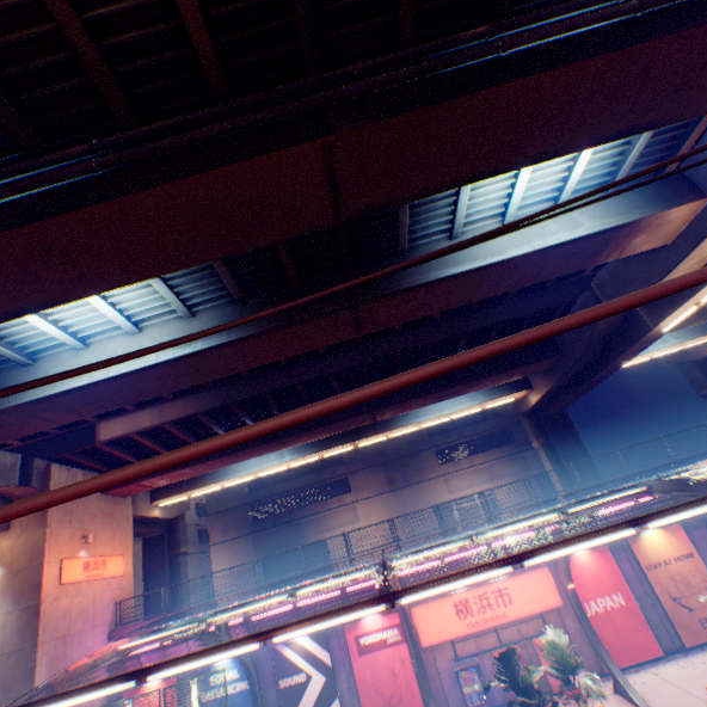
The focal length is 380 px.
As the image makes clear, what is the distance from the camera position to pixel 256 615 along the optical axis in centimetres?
1771

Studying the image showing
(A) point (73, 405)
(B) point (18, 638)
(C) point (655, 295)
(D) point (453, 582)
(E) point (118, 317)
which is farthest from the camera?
(B) point (18, 638)

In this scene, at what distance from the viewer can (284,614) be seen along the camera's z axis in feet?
60.5

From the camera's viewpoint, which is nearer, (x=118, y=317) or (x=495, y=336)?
(x=118, y=317)

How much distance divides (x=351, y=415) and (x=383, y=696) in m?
12.6

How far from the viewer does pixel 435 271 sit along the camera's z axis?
11875 mm

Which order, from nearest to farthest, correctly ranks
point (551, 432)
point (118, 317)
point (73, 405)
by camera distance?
point (118, 317), point (73, 405), point (551, 432)

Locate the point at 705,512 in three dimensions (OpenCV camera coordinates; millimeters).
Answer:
(15678, 7116, 17506)

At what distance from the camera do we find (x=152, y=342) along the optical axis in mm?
11768

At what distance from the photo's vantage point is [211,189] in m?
7.03

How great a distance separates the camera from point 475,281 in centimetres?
1250

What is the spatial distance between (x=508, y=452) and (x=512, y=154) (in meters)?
37.6

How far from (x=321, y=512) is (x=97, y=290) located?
119 feet

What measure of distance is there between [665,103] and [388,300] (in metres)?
7.60

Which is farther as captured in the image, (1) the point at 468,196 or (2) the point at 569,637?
(2) the point at 569,637

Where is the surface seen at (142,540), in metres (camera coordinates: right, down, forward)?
(-15.74, 13.93, 28.01)

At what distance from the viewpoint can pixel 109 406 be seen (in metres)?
12.9

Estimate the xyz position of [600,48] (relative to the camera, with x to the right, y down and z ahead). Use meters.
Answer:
(4.46, -5.53, 7.07)

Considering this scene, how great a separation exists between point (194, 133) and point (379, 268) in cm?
669

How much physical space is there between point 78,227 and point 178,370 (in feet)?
19.8

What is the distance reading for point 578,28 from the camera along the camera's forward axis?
6.92 metres

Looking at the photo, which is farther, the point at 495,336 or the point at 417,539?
the point at 495,336

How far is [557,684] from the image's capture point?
1577cm
